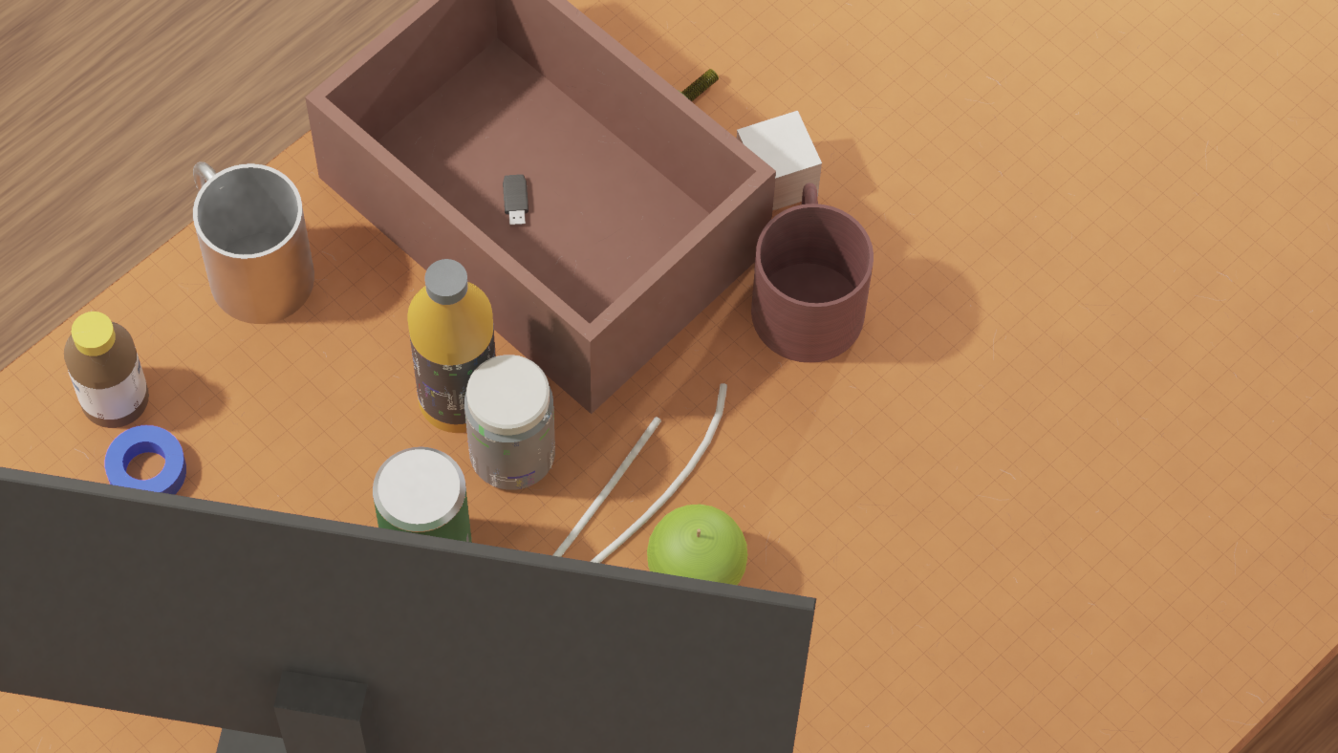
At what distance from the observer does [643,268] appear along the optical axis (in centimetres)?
236.9

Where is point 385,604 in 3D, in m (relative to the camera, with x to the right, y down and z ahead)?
(-0.167, 0.134, 1.794)

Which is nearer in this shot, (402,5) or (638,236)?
(638,236)

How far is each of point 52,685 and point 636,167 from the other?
659 mm

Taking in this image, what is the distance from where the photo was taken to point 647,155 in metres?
2.403

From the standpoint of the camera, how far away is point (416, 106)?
95.67 inches

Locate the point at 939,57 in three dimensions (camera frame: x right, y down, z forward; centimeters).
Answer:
(22.0, -25.8, 246.4)

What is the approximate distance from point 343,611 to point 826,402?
1.999ft

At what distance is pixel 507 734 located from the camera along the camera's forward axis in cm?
196.1

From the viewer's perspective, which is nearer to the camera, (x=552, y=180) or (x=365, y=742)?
(x=365, y=742)

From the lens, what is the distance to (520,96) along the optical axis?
2.438 meters

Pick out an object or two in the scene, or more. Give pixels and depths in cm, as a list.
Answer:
- bottle [105, 371]: 223.1 cm

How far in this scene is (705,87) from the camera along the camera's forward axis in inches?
95.89

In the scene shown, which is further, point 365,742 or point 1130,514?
point 1130,514

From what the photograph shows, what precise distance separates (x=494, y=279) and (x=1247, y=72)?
0.654 m

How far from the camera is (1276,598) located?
2256 mm

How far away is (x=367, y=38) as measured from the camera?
134.16 inches

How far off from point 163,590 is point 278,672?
12.6 centimetres
